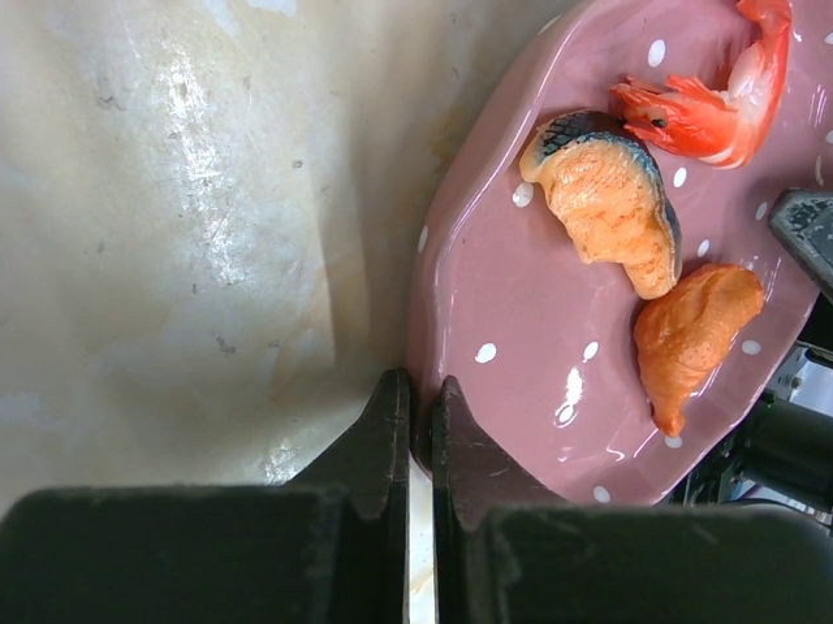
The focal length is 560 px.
<question>In standard image coordinates, where y grows downward, which of the red shrimp or the orange-brown morsel has the larger y value?
(a) the red shrimp
(b) the orange-brown morsel</question>
<answer>(b)</answer>
<question>Is the red shrimp more or less of a hazard to an arm working on the left side of the view than to one on the right?
(a) less
(b) more</question>
<answer>(a)</answer>
<question>In a Cartesian frame with y pointing up over the image, would subtracting the y of the red shrimp from the y of the orange-brown morsel give a positive or negative number?
(a) negative
(b) positive</question>
<answer>(a)</answer>
<question>Would cropping away the left half of this picture keep the orange-brown morsel in view?
(a) no
(b) yes</question>
<answer>(b)</answer>
<question>With 12 o'clock as straight ahead, which is closer to the direction of the red shrimp for a viewer in front of the camera looking back at it: 9 o'clock or 3 o'clock?
(a) 3 o'clock
(b) 9 o'clock</question>
<answer>(b)</answer>
<question>Which way should I slide the crop box to centre the orange-brown morsel, left or right?
(a) left
(b) right</question>
<answer>(b)</answer>
